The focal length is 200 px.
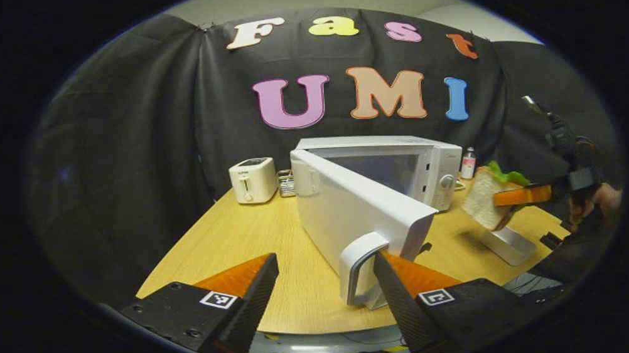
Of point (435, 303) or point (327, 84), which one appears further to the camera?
point (327, 84)

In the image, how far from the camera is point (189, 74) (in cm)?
66.4

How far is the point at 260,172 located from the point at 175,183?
0.41 meters

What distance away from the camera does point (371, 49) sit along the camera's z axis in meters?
0.68

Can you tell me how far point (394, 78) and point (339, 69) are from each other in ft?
0.79

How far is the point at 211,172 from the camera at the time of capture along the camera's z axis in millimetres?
868

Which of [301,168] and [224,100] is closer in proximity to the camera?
[301,168]

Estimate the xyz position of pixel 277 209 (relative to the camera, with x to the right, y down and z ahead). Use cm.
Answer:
(-12.4, 12.1, 64.5)

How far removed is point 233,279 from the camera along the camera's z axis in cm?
9.5

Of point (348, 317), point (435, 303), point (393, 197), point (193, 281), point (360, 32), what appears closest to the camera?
point (435, 303)

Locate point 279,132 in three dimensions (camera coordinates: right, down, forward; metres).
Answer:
(-0.148, -0.211, 0.820)

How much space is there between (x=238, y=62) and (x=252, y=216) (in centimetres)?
72.8

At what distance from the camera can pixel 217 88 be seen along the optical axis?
73.6 cm

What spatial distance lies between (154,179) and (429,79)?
48.80 inches

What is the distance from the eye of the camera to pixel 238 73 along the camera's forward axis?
0.72 meters

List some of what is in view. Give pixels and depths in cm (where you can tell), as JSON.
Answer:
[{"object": "white tray", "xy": [509, 246]}, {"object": "round wooden table", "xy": [248, 236], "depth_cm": 48.2}, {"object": "white toaster", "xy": [252, 179], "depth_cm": 64.2}]

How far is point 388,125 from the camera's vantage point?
0.79m

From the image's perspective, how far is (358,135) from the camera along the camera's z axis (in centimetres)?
81.3
